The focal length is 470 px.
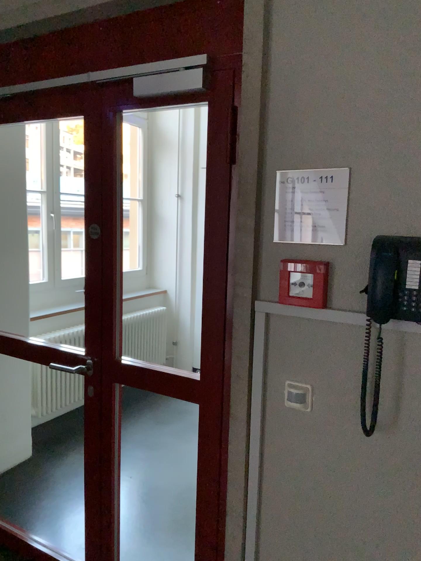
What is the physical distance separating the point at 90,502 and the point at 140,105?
5.29ft

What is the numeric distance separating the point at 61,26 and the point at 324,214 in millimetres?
1280

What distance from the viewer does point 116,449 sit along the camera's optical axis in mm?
1919

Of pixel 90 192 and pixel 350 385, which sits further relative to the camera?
pixel 90 192

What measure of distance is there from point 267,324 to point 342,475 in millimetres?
492

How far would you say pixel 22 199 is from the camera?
9.55ft

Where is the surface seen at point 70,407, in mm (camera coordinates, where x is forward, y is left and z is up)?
(3727, 1111, -1062)

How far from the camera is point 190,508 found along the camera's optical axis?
8.82 ft

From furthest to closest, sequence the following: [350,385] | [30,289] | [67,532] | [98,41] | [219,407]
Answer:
1. [30,289]
2. [67,532]
3. [98,41]
4. [219,407]
5. [350,385]

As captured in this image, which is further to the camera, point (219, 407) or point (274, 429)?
point (219, 407)

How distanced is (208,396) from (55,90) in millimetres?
1338

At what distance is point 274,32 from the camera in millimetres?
1362

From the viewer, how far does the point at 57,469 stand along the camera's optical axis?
302 cm

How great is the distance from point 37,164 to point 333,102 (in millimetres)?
3014

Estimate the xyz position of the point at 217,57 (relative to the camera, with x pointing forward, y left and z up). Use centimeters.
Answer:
(150, -2, 70)

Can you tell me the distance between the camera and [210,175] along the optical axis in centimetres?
155

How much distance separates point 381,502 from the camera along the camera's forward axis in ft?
4.35

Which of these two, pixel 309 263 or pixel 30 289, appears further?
pixel 30 289

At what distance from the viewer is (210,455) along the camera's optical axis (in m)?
1.67

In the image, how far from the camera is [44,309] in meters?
3.70

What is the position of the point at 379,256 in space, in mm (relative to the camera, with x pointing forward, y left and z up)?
(1177, -427, 45)

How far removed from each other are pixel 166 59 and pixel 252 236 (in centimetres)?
69

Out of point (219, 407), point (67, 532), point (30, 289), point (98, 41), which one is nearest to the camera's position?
point (219, 407)
